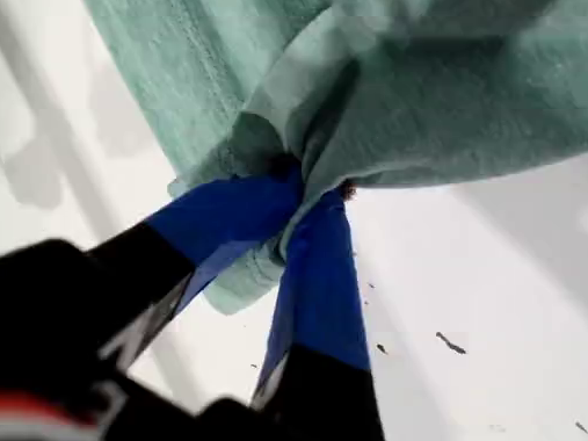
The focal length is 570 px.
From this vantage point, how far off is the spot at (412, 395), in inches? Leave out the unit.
8.8

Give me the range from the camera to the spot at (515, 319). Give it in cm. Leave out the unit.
17.8

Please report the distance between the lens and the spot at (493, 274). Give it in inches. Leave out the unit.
6.9

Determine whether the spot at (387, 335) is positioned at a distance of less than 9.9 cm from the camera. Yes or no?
no

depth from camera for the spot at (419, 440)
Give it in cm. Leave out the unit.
23.3

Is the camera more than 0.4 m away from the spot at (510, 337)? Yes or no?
no

